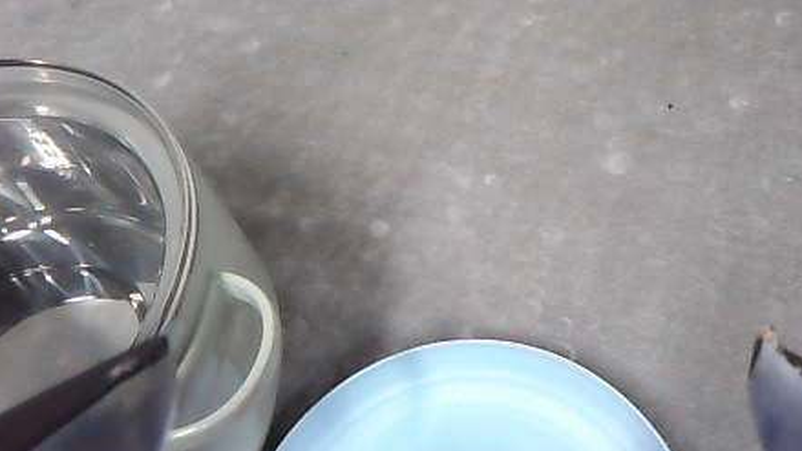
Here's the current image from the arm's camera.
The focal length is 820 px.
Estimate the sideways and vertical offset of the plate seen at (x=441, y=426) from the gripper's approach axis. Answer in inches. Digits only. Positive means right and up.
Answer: [-0.4, -6.9]
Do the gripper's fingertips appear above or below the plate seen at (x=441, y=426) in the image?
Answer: above
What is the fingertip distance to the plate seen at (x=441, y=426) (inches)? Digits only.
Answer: 10.9
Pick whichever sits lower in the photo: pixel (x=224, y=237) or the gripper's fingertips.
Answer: the gripper's fingertips
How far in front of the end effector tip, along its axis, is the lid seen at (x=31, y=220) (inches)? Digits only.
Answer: 10.9
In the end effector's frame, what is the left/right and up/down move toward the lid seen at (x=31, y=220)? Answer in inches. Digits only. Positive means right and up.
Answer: [-8.7, -3.6]
